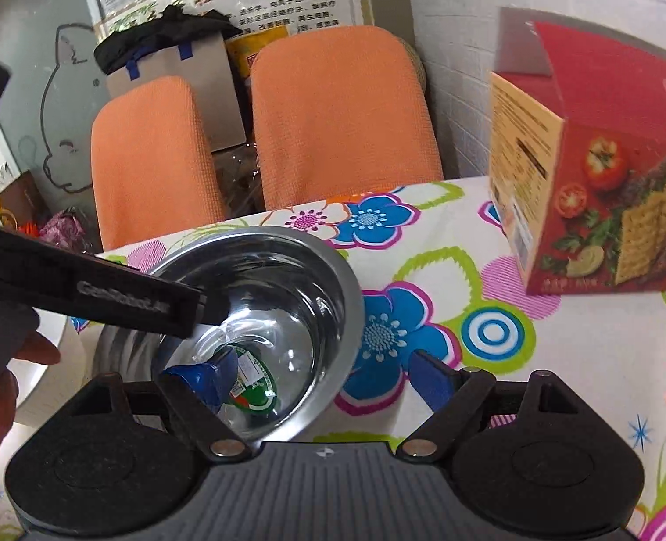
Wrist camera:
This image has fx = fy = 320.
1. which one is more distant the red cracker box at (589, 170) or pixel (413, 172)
pixel (413, 172)
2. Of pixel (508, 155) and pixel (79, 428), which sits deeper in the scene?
pixel (508, 155)
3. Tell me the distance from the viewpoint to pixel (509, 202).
19.5 cm
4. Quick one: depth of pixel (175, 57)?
70.4 cm
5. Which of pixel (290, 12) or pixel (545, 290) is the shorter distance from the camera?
pixel (545, 290)
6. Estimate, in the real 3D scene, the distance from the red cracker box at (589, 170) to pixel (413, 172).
56.3 cm
